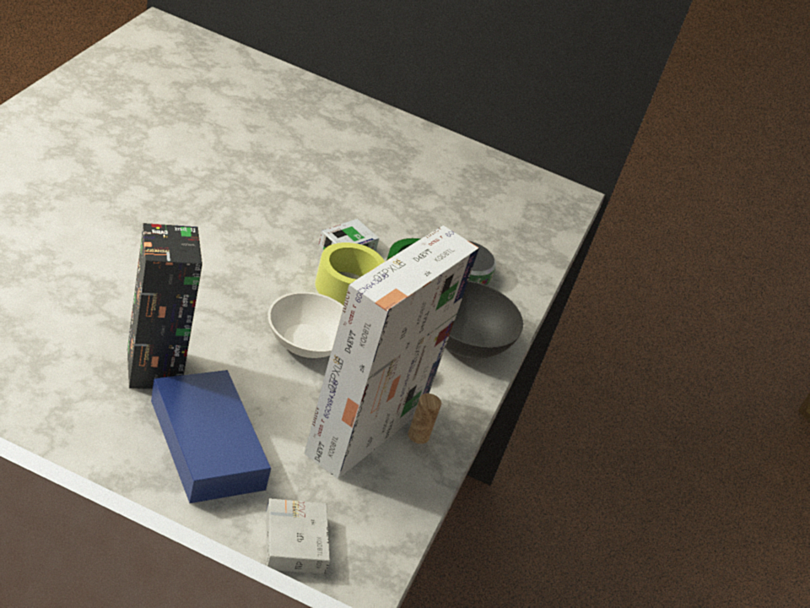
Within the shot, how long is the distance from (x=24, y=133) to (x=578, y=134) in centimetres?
94.6

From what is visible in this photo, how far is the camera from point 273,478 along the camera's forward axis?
1.515m

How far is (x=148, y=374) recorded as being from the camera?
5.129 ft

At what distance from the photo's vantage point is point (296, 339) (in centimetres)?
171.7

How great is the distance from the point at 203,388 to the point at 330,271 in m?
0.315

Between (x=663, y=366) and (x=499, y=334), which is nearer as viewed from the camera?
(x=499, y=334)

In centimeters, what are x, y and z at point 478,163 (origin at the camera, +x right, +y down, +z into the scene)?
(13.3, -25.3, 220.3)

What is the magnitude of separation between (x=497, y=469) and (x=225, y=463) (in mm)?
1296

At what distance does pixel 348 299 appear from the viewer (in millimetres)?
1395

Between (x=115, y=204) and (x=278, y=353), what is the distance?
0.384 meters

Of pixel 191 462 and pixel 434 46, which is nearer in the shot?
pixel 191 462

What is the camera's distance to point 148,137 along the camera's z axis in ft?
6.624

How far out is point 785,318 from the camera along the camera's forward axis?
3.492 m

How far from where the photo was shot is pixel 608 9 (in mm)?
2038

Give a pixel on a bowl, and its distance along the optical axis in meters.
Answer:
(305, 323), 1.746 meters

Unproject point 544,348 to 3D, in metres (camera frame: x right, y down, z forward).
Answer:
(0.281, 0.089, 2.456)

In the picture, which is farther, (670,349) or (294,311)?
(670,349)

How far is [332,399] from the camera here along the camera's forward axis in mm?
1481
